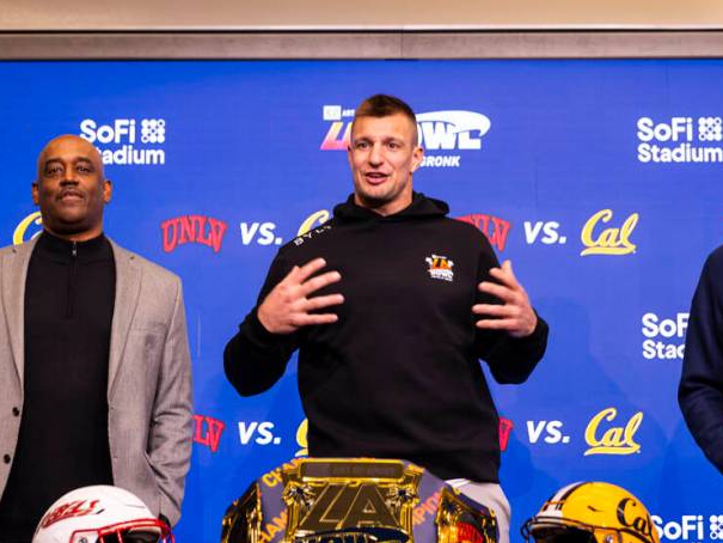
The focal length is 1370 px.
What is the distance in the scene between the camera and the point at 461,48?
18.0 feet

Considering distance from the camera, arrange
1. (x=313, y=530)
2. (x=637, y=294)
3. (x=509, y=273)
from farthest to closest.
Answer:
(x=637, y=294), (x=509, y=273), (x=313, y=530)

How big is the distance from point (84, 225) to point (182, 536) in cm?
172

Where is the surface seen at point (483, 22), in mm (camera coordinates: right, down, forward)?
(490, -1001, 5511)

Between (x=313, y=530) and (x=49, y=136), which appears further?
(x=49, y=136)

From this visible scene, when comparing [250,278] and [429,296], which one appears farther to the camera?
[250,278]

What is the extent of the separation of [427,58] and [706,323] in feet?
6.79

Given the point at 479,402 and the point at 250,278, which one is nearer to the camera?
the point at 479,402

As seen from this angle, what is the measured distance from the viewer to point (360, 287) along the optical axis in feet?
12.0

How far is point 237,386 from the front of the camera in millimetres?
3784

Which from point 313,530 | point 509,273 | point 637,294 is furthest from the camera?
point 637,294

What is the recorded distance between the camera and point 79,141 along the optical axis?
4.08 metres

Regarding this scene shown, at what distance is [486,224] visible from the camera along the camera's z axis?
540 cm

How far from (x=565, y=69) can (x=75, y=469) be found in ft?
8.85

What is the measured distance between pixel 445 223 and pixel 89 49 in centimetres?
227

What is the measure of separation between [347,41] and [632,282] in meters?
1.49

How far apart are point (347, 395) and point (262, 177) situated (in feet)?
6.81

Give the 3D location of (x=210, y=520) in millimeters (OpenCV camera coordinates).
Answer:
(-583, 966, 5296)

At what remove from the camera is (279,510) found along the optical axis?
2898 millimetres

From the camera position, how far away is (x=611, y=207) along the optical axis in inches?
212

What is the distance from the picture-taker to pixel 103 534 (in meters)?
3.03

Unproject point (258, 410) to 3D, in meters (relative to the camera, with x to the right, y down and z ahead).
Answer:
(-0.40, 0.54, 5.35)

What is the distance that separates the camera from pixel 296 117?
5506 mm
